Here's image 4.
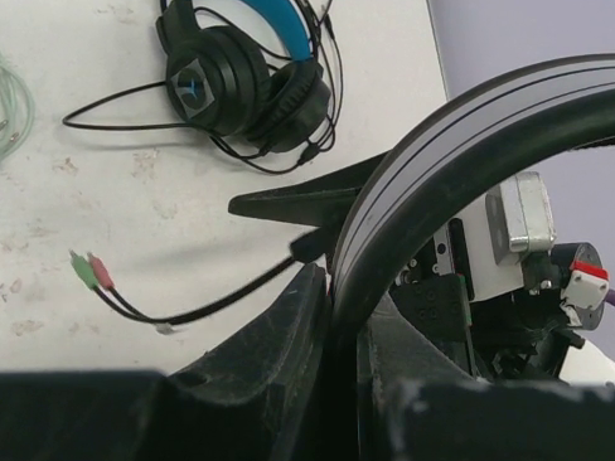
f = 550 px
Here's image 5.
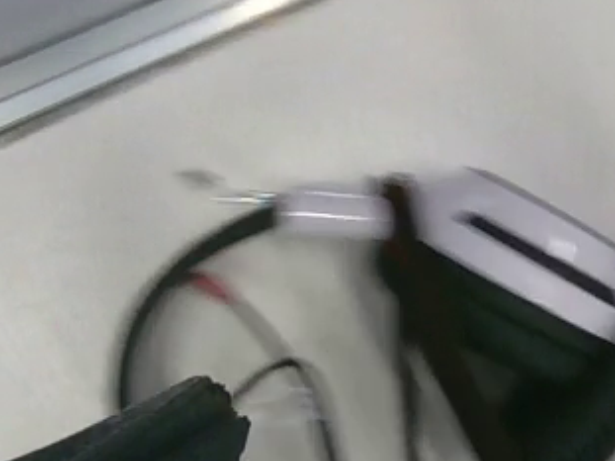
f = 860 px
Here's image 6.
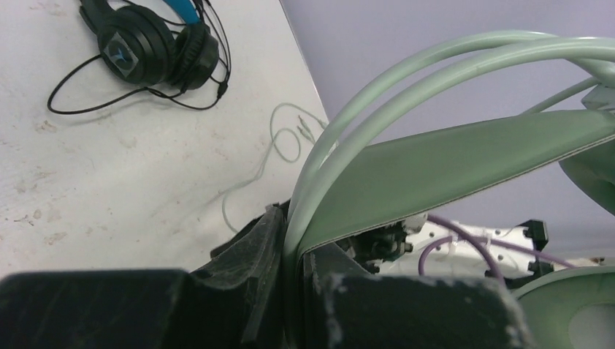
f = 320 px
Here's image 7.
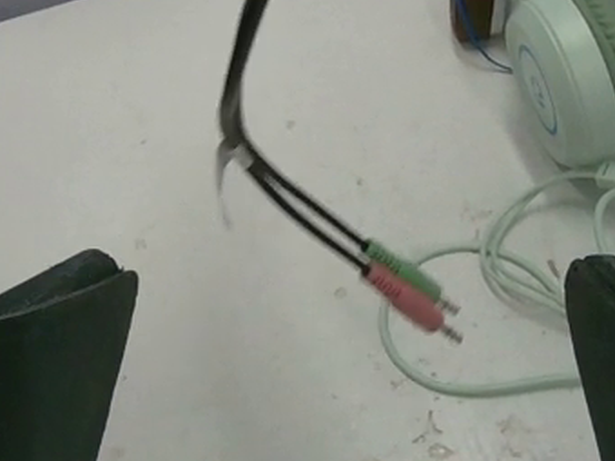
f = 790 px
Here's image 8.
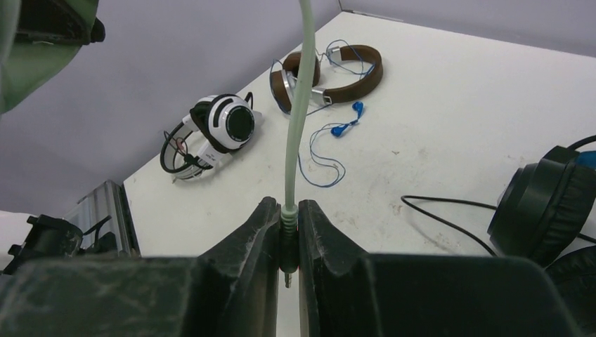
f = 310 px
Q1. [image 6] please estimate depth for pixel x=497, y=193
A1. 80.4 cm

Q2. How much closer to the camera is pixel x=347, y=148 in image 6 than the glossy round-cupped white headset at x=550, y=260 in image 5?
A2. 16.2 cm

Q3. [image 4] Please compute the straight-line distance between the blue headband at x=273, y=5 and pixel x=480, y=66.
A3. 41.4 cm

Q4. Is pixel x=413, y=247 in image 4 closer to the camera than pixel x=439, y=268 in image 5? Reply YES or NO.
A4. YES

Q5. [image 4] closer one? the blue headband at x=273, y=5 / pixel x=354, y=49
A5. the blue headband at x=273, y=5

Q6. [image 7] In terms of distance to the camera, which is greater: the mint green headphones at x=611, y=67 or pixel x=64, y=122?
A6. pixel x=64, y=122

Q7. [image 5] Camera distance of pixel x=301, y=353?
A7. 35.6 cm

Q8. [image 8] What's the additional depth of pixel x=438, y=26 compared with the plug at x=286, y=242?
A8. 48.9 cm

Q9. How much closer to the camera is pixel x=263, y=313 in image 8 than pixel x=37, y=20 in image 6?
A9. 31.1 cm

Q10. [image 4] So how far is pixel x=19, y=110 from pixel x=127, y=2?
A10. 15.4 cm

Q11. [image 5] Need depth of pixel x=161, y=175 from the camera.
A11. 35.8 cm

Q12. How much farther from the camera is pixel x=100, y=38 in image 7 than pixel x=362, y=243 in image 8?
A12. 22.9 cm

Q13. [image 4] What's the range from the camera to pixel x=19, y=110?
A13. 46.3 cm

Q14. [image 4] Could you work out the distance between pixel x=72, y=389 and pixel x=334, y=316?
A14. 7.0 cm

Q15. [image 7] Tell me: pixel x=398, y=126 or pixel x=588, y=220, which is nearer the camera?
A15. pixel x=588, y=220

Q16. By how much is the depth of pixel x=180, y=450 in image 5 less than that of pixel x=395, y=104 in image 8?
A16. 38.3 cm

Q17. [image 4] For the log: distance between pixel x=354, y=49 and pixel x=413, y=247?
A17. 68.7 cm

